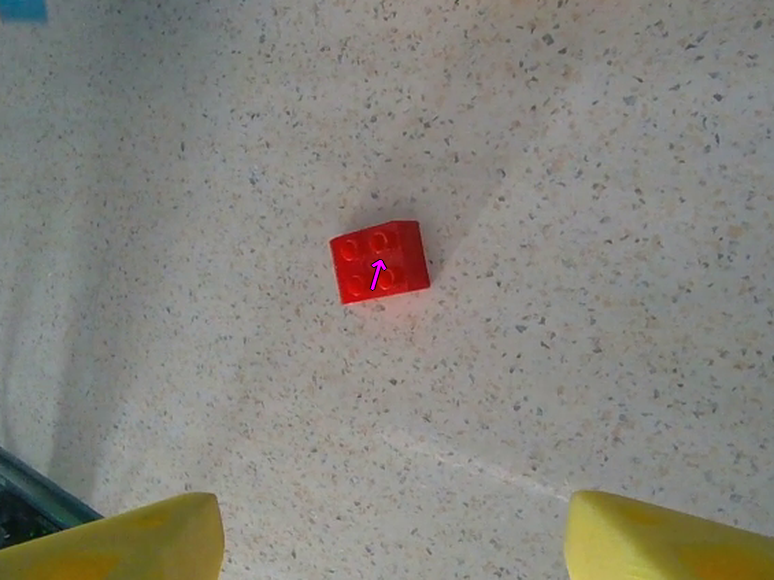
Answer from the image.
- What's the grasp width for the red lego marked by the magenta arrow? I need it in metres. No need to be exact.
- 0.04 m
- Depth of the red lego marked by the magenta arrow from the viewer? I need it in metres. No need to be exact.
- 0.24 m
